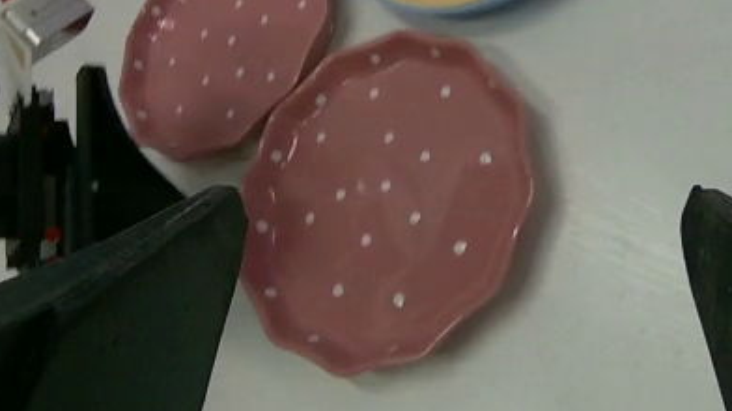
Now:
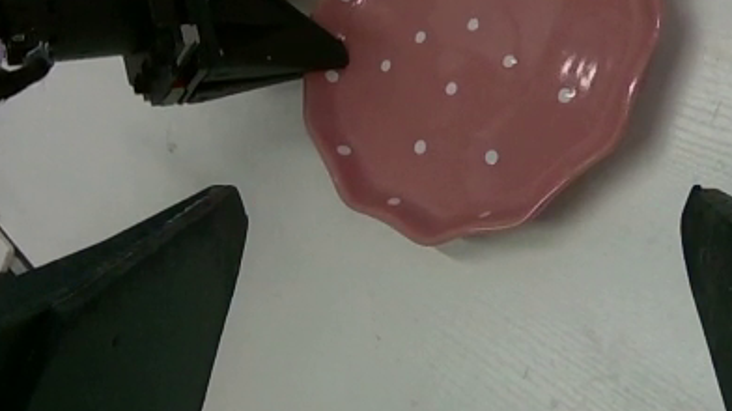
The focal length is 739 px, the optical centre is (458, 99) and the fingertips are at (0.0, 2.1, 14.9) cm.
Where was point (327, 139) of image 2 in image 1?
[256, 282]
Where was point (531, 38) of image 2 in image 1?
[432, 199]
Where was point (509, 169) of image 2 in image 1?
[413, 309]
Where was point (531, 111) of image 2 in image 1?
[431, 260]
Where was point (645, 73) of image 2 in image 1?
[522, 230]
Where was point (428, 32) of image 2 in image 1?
[347, 191]
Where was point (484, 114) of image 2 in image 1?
[393, 263]
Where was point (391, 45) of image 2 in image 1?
[315, 201]
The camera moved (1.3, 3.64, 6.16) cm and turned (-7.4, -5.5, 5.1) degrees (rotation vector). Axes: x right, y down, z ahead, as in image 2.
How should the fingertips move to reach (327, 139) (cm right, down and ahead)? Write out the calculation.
Match in image 1: (256, 282)
Lens distortion: small
Without the rotation = (256, 282) rotated by (7.4, 5.5, -5.1) degrees = (346, 194)
Parallax in y = 194 - 139 = 55 px
Pixels from centre = 194 - 99 = 95 px
Depth = (focal length * move down - pixels from centre * move ahead) / parallax = (739 * 3.64 - 95 * 6.16) / 55 = (2689.96 - 585.2) / 55 = 2104.76 / 55 = 38.3 cm
Right of the camera = (x - centre x) * depth / focal length = (327 - 458) * 38.3 / 739 = -6.8 cm
Down from the camera = (y - centre y) * depth / focal length = (139 - 99) * 38.3 / 739 = 2.1 cm
Offset = (right, down, depth) - fingertips = (-6.8, 2.1, 38.3) - (0.0, 2.1, 14.9) = (-6.8, 0.0, 23.4) cm
Is that point where the fingertips would close? no
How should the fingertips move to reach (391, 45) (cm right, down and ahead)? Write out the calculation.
Match in image 1: (315, 201)
Lens distortion: small
Without the rotation = (315, 201) rotated by (7.4, 5.5, -5.1) degrees = (394, 113)
Parallax in y = 113 - 45 = 68 px
Pixels from centre = 113 - 99 = 14 px
Depth = (focal length * move down - pixels from centre * move ahead) / parallax = (739 * 3.64 - 14 * 6.16) / 68 = (2689.96 - 86.24) / 68 = 2603.72 / 68 = 38.3 cm
Right of the camera = (x - centre x) * depth / focal length = (391 - 458) * 38.3 / 739 = -3.5 cm
Down from the camera = (y - centre y) * depth / focal length = (45 - 99) * 38.3 / 739 = -2.8 cm
Offset = (right, down, depth) - fingertips = (-3.5, -2.8, 38.3) - (0.0, 2.1, 14.9) = (-3.5, -4.9, 23.4) cm
Is that point where the fingertips would close? no
